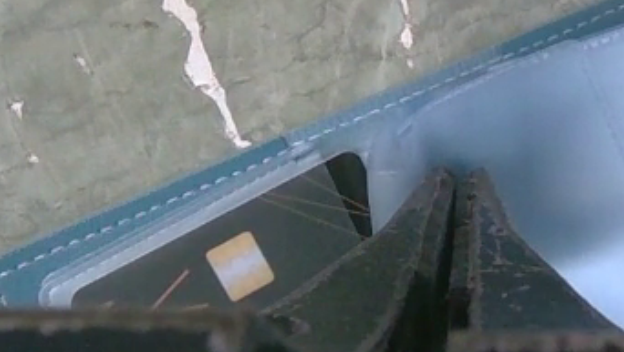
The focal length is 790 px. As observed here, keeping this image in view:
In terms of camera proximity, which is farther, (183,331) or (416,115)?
(416,115)

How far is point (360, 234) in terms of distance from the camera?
0.152m

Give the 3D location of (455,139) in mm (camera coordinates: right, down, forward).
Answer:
(27, -7, 146)

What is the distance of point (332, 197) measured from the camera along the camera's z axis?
15.0cm

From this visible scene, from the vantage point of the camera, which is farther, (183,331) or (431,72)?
(431,72)

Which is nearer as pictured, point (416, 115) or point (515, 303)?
point (515, 303)

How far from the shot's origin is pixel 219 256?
154mm

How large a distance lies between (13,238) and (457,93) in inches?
3.28

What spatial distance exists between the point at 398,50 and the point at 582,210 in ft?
0.157

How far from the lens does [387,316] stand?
81 mm

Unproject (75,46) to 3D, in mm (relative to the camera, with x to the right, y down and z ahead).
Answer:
(-39, -23, 144)

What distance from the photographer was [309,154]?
5.87 inches

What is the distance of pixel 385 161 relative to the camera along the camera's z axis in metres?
0.148

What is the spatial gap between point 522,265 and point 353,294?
2.2cm

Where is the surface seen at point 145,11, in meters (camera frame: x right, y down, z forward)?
(-0.028, -0.028, 0.142)

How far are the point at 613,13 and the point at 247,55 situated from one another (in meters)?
0.069

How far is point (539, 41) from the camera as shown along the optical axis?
0.144 metres

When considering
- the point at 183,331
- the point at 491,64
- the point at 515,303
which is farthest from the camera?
the point at 491,64

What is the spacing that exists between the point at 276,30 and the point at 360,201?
0.035m

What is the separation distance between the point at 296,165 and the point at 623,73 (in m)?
0.063

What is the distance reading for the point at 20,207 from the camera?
15.5 cm

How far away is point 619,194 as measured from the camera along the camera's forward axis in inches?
5.81

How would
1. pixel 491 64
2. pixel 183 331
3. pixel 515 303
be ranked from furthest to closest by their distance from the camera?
pixel 491 64 > pixel 515 303 > pixel 183 331
